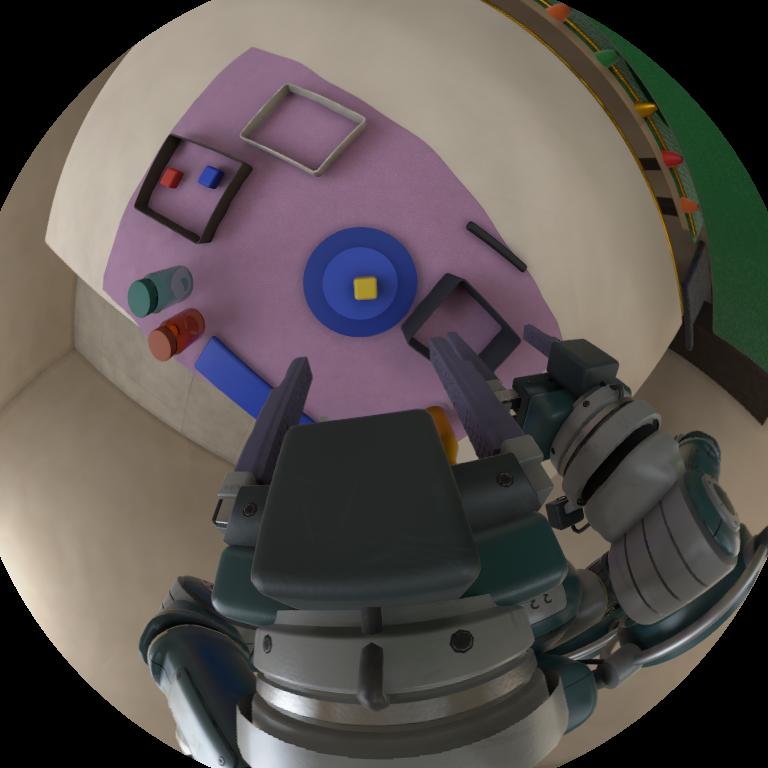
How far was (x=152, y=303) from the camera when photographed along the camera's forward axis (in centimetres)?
25.3

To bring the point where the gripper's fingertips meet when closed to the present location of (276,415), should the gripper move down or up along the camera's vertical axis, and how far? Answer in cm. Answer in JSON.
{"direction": "down", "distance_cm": 3.2}

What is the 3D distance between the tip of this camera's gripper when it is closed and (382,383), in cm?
32.6

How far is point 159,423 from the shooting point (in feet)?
4.334

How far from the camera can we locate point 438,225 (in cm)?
34.7

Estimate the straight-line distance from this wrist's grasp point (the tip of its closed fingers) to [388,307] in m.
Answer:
0.265

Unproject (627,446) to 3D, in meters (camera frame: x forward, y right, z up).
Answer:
(0.073, 0.108, -0.028)

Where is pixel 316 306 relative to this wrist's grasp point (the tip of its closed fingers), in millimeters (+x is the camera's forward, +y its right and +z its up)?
(229, -102, 110)

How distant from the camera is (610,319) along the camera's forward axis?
1.472 feet

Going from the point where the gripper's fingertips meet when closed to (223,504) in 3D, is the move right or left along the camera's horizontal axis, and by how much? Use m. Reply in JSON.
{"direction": "left", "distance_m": 0.043}

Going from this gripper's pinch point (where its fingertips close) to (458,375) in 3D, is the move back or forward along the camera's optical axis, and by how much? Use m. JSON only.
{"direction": "back", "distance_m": 0.048}

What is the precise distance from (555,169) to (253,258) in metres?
0.582

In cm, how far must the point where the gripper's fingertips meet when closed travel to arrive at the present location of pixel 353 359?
29.9

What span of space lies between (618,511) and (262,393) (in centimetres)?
52.9

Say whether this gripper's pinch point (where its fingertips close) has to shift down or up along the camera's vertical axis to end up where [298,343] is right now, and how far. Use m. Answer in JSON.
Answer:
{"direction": "up", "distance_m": 0.055}

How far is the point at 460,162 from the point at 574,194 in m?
0.256

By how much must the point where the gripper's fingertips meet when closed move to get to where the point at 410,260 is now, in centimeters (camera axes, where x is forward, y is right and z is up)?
(20.2, 5.2, 17.8)

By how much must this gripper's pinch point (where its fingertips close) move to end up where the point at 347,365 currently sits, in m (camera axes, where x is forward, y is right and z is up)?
(0.299, -0.058, 0.017)

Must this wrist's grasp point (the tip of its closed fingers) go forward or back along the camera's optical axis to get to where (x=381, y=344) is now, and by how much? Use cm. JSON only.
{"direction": "forward", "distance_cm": 28.3}

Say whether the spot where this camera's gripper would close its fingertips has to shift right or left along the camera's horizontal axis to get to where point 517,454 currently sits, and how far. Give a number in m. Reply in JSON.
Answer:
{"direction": "right", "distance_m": 0.053}
